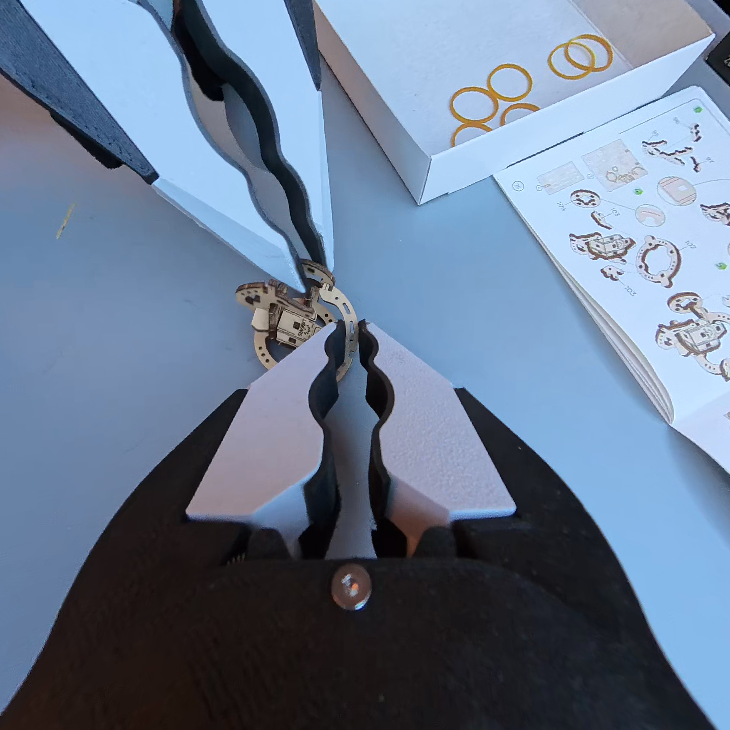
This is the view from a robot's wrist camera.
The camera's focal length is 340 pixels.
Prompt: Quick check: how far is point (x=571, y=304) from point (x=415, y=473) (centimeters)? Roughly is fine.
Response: Around 15 cm, point to point.

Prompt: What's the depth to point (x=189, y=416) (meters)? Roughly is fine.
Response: 0.16 m.

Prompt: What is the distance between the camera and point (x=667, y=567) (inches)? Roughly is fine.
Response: Roughly 6 in from the viewpoint.

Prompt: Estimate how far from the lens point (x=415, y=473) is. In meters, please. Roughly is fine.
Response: Approximately 0.07 m.

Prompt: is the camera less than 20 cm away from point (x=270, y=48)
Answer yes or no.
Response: Yes

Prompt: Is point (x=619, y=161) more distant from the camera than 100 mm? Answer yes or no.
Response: Yes

